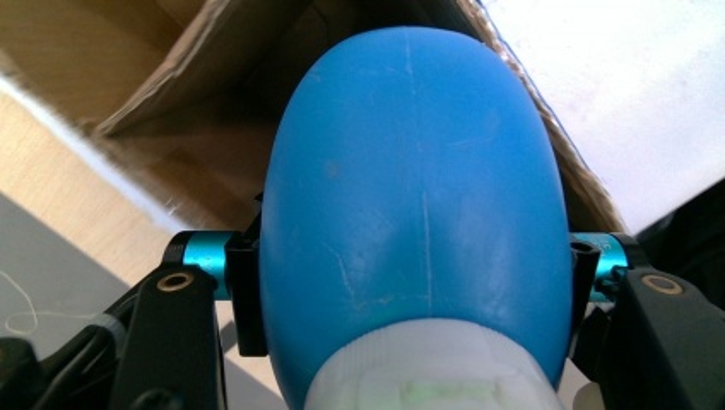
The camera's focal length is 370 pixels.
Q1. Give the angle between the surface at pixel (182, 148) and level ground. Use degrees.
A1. 90

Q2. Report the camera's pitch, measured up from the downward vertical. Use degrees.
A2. 23

